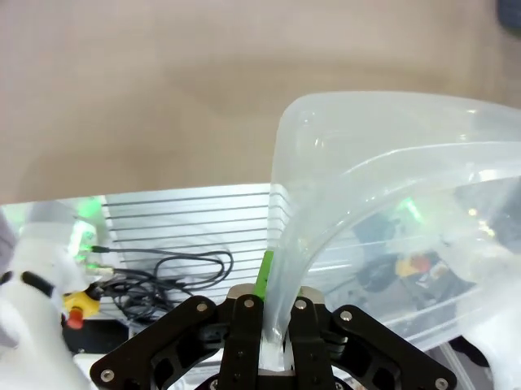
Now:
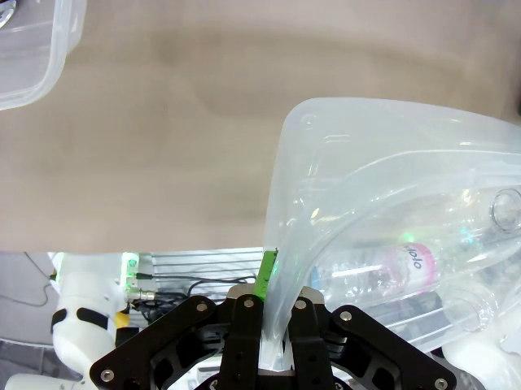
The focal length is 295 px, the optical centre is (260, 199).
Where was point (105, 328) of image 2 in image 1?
[49, 297]
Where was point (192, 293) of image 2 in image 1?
[162, 275]
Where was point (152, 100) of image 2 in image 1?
[62, 23]
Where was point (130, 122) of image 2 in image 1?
[45, 48]
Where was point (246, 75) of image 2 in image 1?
out of view
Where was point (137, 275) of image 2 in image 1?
[94, 248]
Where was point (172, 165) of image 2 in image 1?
[85, 87]
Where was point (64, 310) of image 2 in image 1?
[10, 273]
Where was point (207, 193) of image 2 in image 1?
[123, 117]
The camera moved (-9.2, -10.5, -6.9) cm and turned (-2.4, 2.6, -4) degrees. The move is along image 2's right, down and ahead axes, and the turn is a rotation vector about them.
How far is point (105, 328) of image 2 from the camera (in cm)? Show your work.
In image 1: (49, 297)
Lens distortion: too large to triangulate
Depth by eye: about 40.9 cm
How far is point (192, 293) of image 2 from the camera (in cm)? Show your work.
In image 1: (162, 275)
Lens distortion: too large to triangulate
Depth by eye: about 68.5 cm
